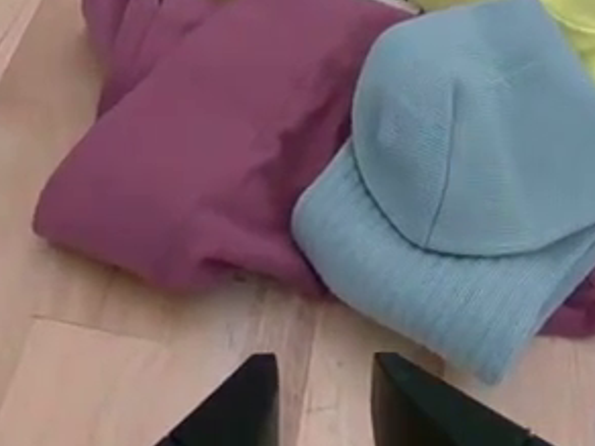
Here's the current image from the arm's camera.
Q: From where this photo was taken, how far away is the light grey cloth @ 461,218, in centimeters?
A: 21.0cm
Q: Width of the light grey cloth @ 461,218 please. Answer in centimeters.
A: 10.5cm
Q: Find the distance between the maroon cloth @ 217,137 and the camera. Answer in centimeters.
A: 22.3cm
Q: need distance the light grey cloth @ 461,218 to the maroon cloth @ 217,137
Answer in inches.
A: 3.3in
